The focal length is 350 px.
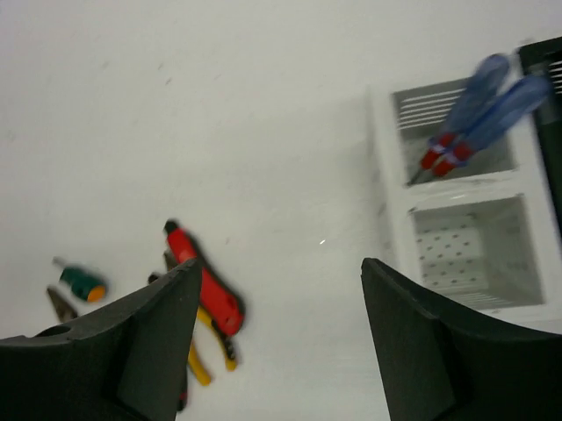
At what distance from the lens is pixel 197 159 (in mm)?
432

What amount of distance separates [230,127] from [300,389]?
315 mm

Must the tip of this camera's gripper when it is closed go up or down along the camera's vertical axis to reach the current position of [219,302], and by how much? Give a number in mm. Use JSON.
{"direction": "down", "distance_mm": 73}

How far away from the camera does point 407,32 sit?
15.34 inches

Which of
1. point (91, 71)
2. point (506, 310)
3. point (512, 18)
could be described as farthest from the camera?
point (91, 71)

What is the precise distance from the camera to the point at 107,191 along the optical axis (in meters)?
0.457

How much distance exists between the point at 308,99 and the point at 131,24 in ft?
0.936

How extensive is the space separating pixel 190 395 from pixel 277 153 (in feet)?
0.993

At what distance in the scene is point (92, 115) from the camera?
0.476m

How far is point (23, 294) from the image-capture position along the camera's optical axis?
47.0 cm

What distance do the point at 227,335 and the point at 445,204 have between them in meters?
0.261

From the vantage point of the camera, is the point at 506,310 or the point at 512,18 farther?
the point at 512,18

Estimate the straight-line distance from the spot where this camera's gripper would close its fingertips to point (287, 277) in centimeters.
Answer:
24.6

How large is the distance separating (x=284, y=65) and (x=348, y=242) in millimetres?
228

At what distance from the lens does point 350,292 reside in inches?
14.66

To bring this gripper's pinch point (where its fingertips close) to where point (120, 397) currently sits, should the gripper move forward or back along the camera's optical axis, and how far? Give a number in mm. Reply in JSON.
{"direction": "back", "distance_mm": 73}

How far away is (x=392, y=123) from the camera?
0.256 metres

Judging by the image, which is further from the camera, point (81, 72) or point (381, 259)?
point (81, 72)

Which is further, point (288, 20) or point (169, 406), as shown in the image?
point (288, 20)

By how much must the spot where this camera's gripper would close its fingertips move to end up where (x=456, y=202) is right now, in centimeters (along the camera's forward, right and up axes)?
(9.0, 12.1, 3.1)

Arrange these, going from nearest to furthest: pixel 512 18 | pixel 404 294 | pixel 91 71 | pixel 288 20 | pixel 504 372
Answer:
pixel 504 372
pixel 404 294
pixel 512 18
pixel 288 20
pixel 91 71

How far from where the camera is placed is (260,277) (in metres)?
0.397

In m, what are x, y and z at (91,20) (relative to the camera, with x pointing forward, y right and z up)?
(0.495, -0.281, 0.279)

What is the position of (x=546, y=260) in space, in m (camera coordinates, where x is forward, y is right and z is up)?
(0.223, 0.171, -0.031)

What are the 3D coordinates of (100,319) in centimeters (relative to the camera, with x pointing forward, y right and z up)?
(8.4, -4.5, -2.6)

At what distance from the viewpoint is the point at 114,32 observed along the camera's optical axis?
0.484 meters

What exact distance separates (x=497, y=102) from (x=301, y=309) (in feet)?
0.878
